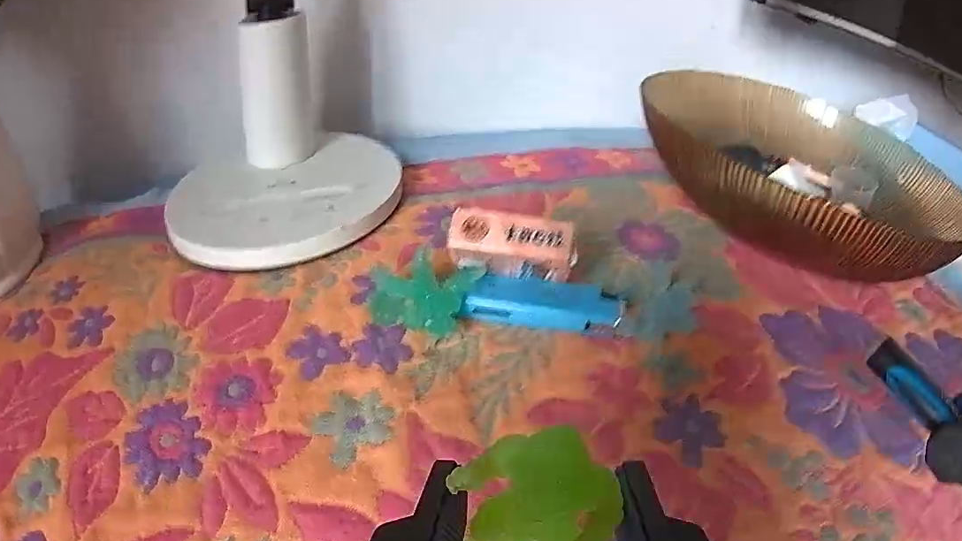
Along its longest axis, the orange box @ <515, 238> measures 5.9 centimetres.
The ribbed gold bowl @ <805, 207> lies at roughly 24.3 centimetres from the camera.
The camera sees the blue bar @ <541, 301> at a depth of 25.0 centimetres.
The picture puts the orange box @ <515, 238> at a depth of 23.9 centimetres.
